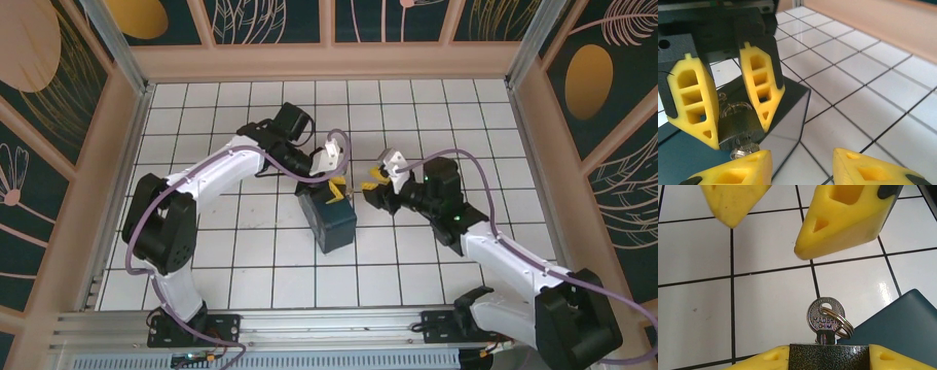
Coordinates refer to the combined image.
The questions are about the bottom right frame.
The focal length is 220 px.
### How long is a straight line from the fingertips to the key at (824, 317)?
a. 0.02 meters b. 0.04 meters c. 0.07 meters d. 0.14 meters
a

